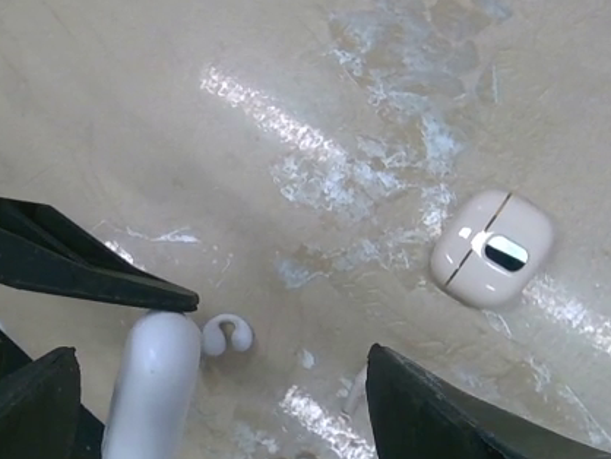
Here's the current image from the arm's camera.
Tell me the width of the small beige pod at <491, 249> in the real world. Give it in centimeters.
4.3cm

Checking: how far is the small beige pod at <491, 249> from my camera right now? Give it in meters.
0.263m

